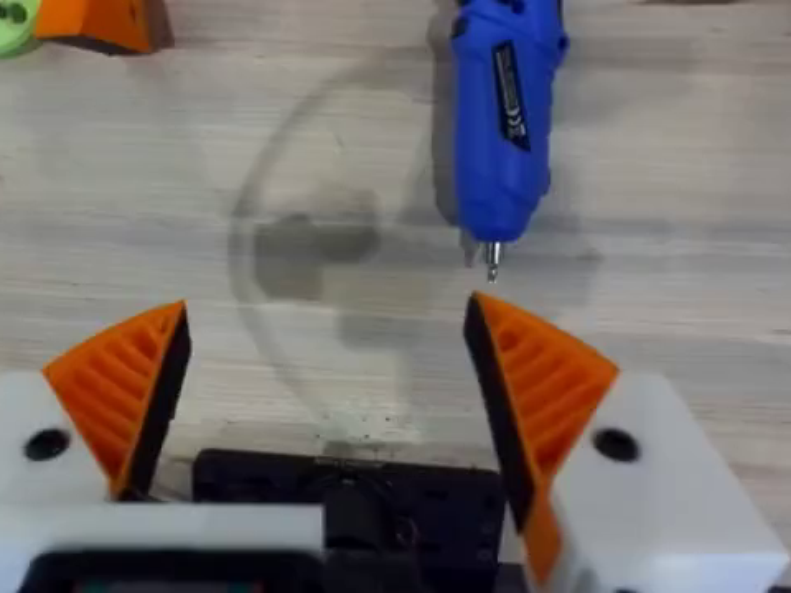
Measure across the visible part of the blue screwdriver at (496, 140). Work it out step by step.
True size ~ 4.4 cm
Endpoints: (455, 140), (547, 140)
Size in the image = 547 - 455 = 92 px
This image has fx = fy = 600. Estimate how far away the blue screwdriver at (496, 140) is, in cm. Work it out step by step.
Distance = focal length * true size / size in the image = 600 * 4.4 / 92 = 28.7 cm
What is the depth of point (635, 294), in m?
0.350
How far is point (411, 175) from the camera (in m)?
0.339
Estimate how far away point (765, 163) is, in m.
0.327
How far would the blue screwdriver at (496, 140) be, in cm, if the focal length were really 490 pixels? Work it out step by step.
Distance = focal length * true size / size in the image = 490 * 4.4 / 92 = 23.4 cm
